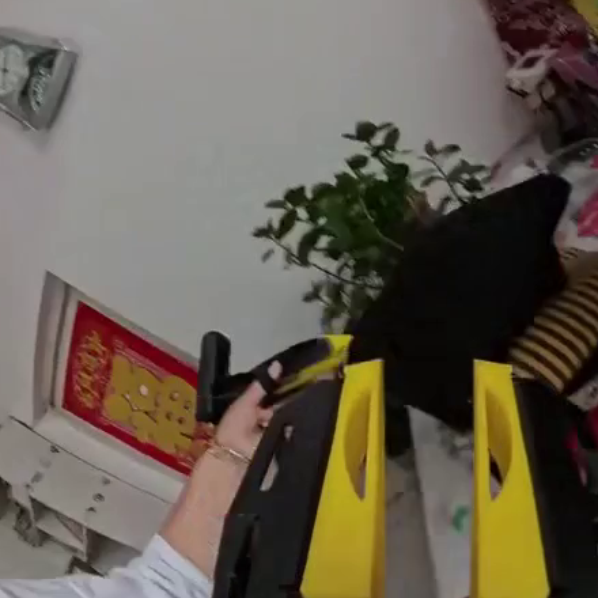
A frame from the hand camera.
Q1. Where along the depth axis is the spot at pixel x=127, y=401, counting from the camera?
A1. 1.83m or so.

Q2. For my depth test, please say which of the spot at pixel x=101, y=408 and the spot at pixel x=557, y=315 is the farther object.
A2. The spot at pixel x=101, y=408 is farther.

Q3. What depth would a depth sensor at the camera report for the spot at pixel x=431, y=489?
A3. Estimated at 0.52m.

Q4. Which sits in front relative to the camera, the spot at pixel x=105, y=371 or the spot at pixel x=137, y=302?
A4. The spot at pixel x=137, y=302 is closest.

